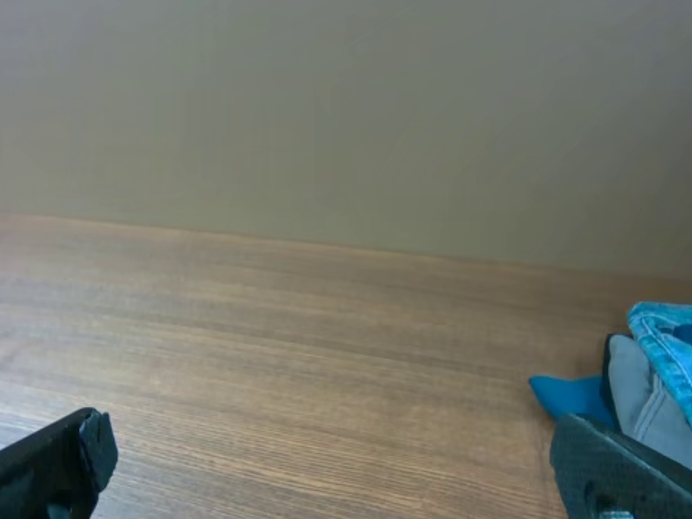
<question>Looking at this photo, what's the depth of the spot at (x=266, y=97)?
A. 385mm
B. 254mm
C. 583mm</question>
<answer>C. 583mm</answer>
<question>Roughly how far is the spot at (x=472, y=462) from the spot at (x=105, y=271) in the actual scene?
A. 219mm
B. 977mm
C. 104mm
D. 463mm</question>
<answer>D. 463mm</answer>
<question>What's the straight distance from the spot at (x=453, y=291) over to the spot at (x=266, y=97)?
A. 171mm
B. 324mm</question>
<answer>B. 324mm</answer>
